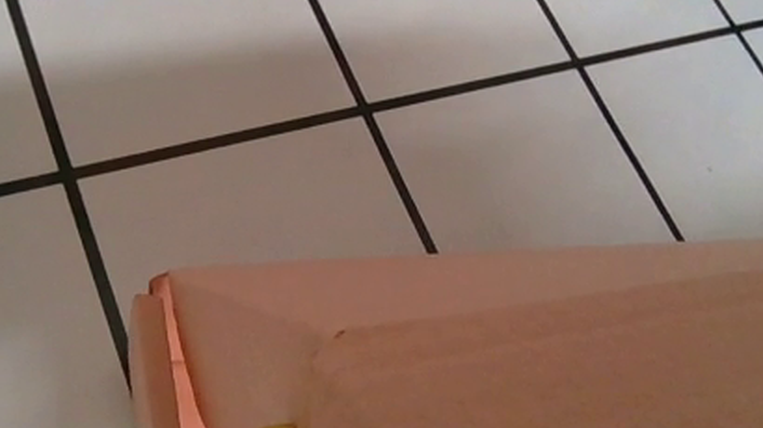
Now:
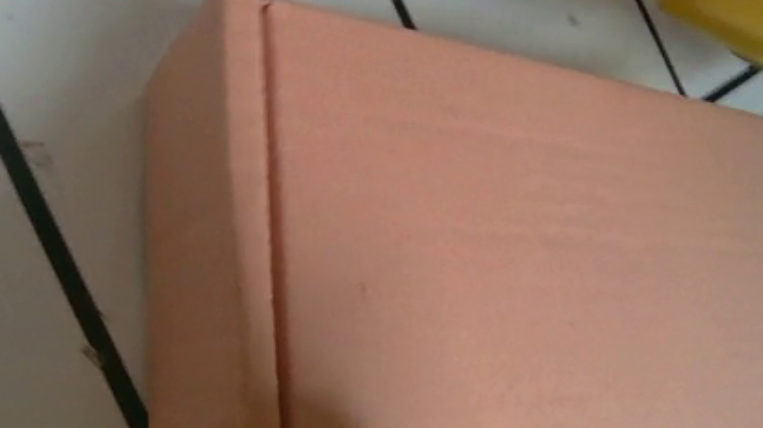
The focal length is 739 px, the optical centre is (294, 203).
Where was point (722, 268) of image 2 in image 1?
out of view
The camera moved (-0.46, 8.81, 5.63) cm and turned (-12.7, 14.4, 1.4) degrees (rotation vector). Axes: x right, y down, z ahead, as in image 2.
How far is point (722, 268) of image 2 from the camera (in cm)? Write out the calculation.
In image 1: out of view, so can't triangulate
Estimated depth ≈ 14.7 cm
